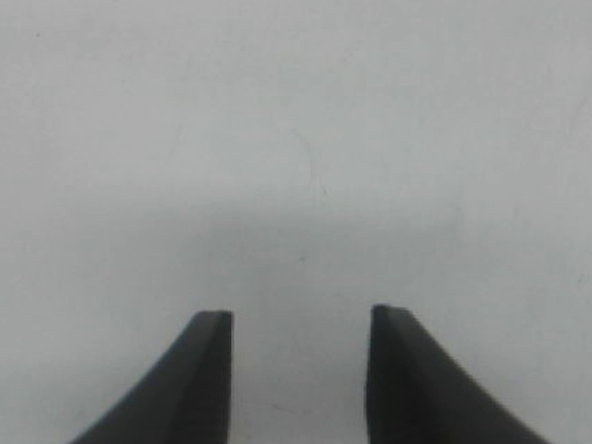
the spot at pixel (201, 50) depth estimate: 23.4 cm.
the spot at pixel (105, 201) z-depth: 24.0 cm.
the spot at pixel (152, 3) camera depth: 22.8 cm.
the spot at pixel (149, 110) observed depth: 23.6 cm.
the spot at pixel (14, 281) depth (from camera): 24.2 cm.
